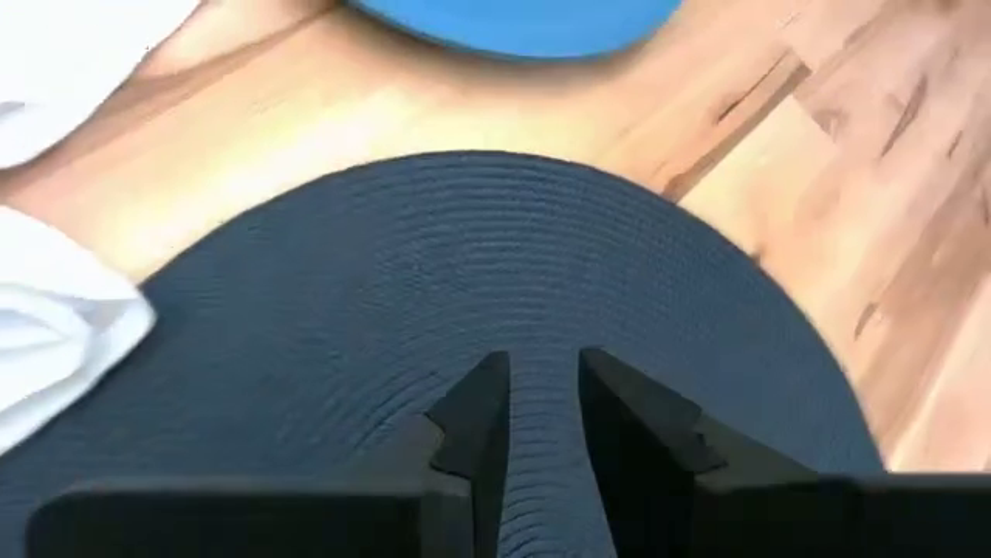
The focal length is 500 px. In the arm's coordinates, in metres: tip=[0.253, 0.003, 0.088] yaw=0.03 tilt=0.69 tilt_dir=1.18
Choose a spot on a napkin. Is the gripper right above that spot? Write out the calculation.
Napkin: at (78, 316)
Spot straight below the gripper: (446, 395)
Offset right in the image ≈ -0.124 m
Offset up in the image ≈ 0.022 m
Image right, in the arm's axes = (cos(yaw), sin(yaw)) = (cos(0.03), sin(0.03)) = (1.000, 0.030)
Image up, in the arm's axes = (-sin(yaw), cos(yaw)) = (-0.030, 1.000)
Move = offset right × image right + offset up × image up = -0.124 × (1.000, 0.030) + 0.022 × (-0.030, 1.000) = (-0.125, 0.018) m
Target = tip + move = (0.253, 0.003) + (-0.125, 0.018) = (0.128, 0.021) m
Length of the move = √((-0.125)² + 0.018²) = 0.126 m
Lined up (within 0.02 m)? 0.126 ≥ 0.02, so no
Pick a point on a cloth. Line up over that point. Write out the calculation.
Cloth: at (78, 44)
Spot straight below the gripper: (446, 395)
Offset right in the image ≈ -0.145 m
Offset up in the image ≈ 0.125 m
Image right, in the arm's axes = (cos(yaw), sin(yaw)) = (cos(0.03), sin(0.03)) = (1.000, 0.030)
Image up, in the arm's axes = (-sin(yaw), cos(yaw)) = (-0.030, 1.000)
Move = offset right × image right + offset up × image up = -0.145 × (1.000, 0.030) + 0.125 × (-0.030, 1.000) = (-0.149, 0.121) m
Target = tip + move = (0.253, 0.003) + (-0.149, 0.121) = (0.104, 0.124) m
Length of the move = √((-0.149)² + 0.121²) = 0.192 m
Lined up before moving (within 0.02 m)? 0.192 ≥ 0.02, so no
